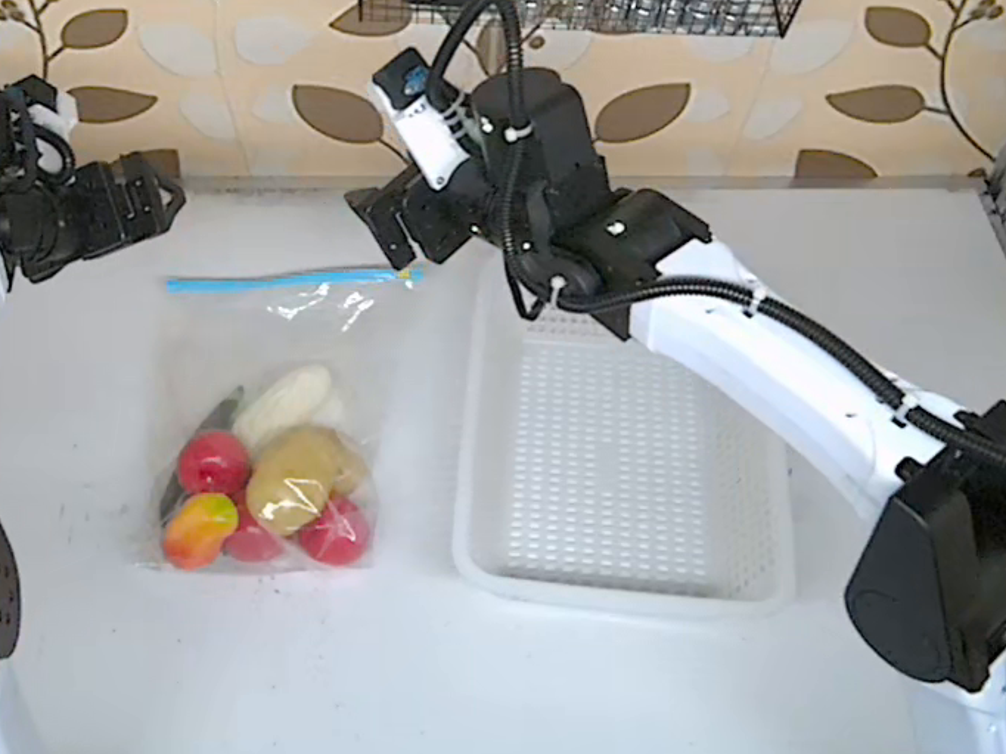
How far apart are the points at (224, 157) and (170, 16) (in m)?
0.187
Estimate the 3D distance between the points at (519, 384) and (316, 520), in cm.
27.1
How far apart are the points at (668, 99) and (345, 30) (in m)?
0.359
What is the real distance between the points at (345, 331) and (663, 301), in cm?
52.0
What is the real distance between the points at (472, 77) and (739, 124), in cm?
30.5
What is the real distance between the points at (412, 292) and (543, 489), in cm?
23.3
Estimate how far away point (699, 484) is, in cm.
98.3
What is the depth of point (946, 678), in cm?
54.5
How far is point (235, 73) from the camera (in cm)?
114.0
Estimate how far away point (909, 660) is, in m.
0.551
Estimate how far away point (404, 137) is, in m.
0.747
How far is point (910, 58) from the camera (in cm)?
112.8
